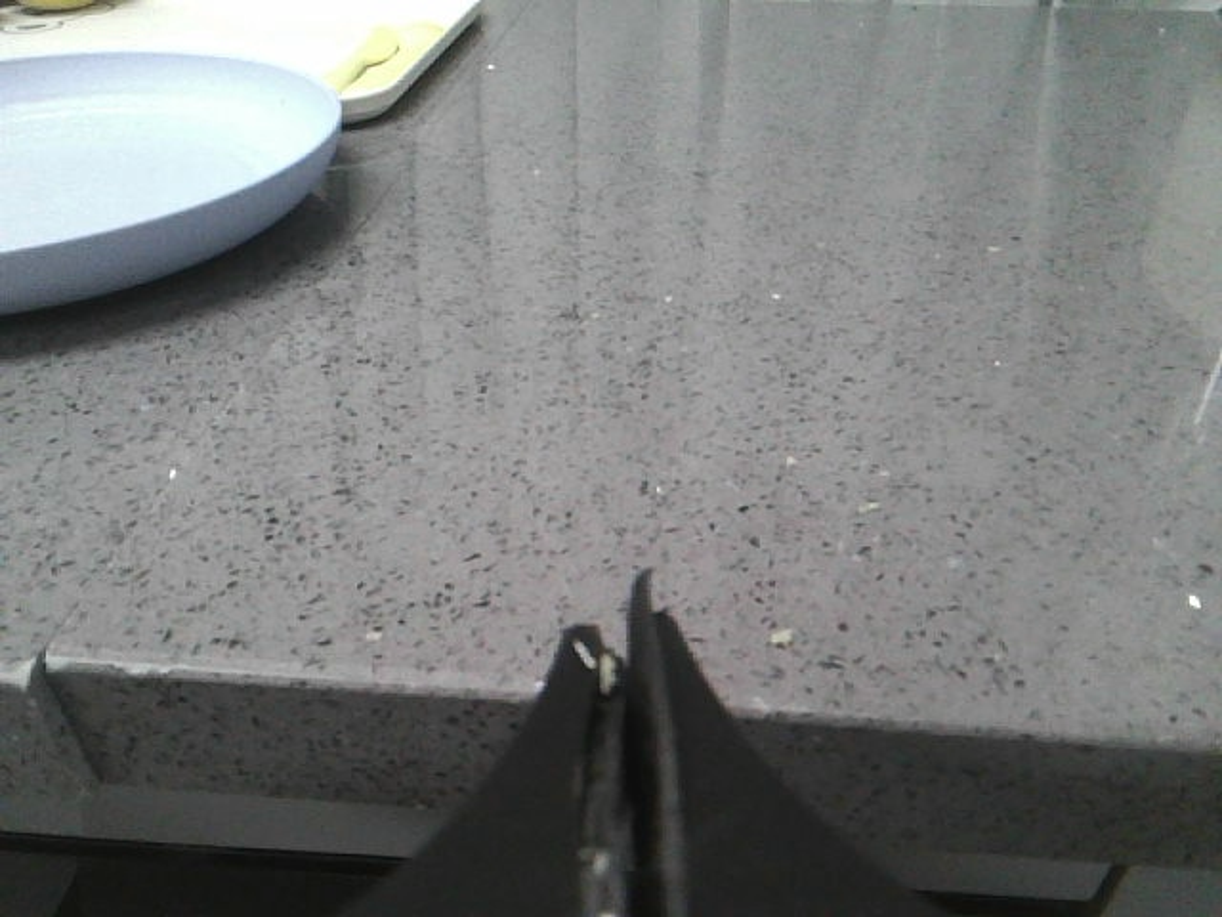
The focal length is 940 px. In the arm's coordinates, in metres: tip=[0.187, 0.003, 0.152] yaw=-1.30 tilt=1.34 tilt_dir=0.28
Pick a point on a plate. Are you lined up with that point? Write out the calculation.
Plate: pixel (146, 163)
Going straight down, the gripper lands at: (636, 900)
Offset right in the picture ≈ -0.193 m
Offset up in the picture ≈ 0.304 m
Picture right, in the arm's axes = (cos(yaw), sin(yaw)) = (cos(-1.30), sin(-1.30)) = (0.267, -0.964)
Picture up, in the arm's axes = (-sin(yaw), cos(yaw)) = (0.964, 0.267)
Move = offset right × picture right + offset up × picture up = -0.193 × (0.267, -0.964) + 0.304 × (0.964, 0.267) = (0.242, 0.267) m
Target = tip + move = (0.187, 0.003) + (0.242, 0.267) = (0.429, 0.270) m
Distance to move = √(0.242² + 0.267²) = 0.360 m
Lined up (within 0.02 m)? 0.360 ≥ 0.02, so no
